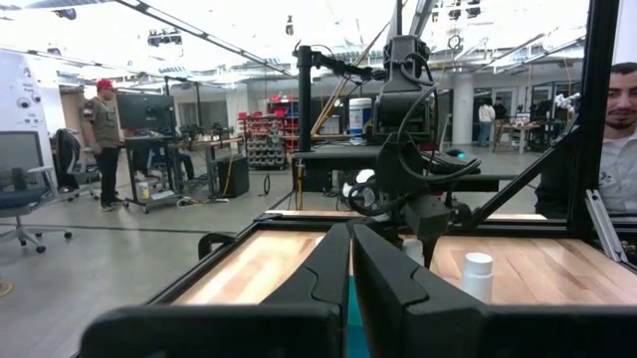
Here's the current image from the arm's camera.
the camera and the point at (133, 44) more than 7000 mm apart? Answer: no
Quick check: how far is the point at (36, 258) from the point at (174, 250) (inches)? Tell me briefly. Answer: A string stretched from the point at (36, 258) to the point at (174, 250) would measure 43.8 in.
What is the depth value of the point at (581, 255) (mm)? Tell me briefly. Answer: Relative to the camera, the point at (581, 255) sits at a depth of 610 mm.
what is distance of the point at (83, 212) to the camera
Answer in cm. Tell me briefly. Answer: The point at (83, 212) has a depth from the camera of 374.3 cm.
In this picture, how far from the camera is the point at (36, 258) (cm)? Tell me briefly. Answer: The distance between the lens and the point at (36, 258) is 260.3 cm.
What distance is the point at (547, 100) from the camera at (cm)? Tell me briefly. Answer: The z-distance from the camera to the point at (547, 100) is 452.4 cm.
